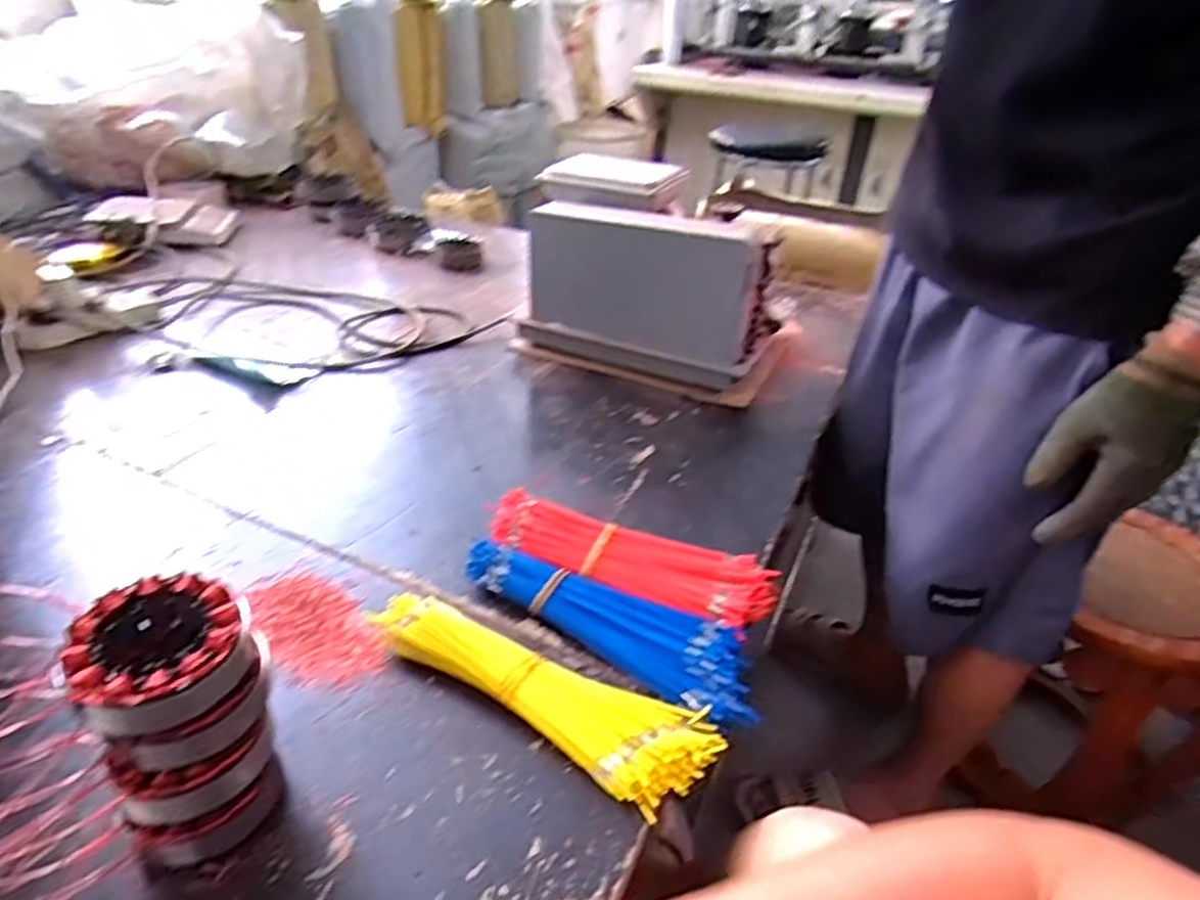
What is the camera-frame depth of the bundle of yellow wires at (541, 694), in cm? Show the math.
Edges: (398, 594), (691, 789)
Real size across the line of sight ≈ 26.0 cm
Apparent size = √((691 − 398)² + (789 − 594)²) = 352 px
Focal length ≈ 720 px
Depth = focal length × real size ÷ apparent size = 720 × 26.0 ÷ 352 = 53.2 cm
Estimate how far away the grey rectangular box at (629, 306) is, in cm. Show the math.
Edges: (528, 266), (762, 300)
Real size across the line of sight ≈ 30.6 cm
Apparent size = √((762 − 528)² + (300 − 266)²) = 236 px
Depth = focal length × real size ÷ apparent size = 720 × 30.6 ÷ 236 = 93.4 cm
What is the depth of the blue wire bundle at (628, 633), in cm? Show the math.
Edges: (466, 575), (744, 674)
Real size across the line of sight ≈ 24.0 cm
Apparent size = √((744 − 466)² + (674 − 575)²) = 295 px
Depth = focal length × real size ÷ apparent size = 720 × 24.0 ÷ 295 = 58.6 cm
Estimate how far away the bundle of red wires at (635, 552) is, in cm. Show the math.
Edges: (494, 517), (777, 601)
Real size across the line of sight ≈ 26.1 cm
Apparent size = √((777 − 494)² + (601 − 517)²) = 295 px
Depth = focal length × real size ÷ apparent size = 720 × 26.1 ÷ 295 = 63.7 cm
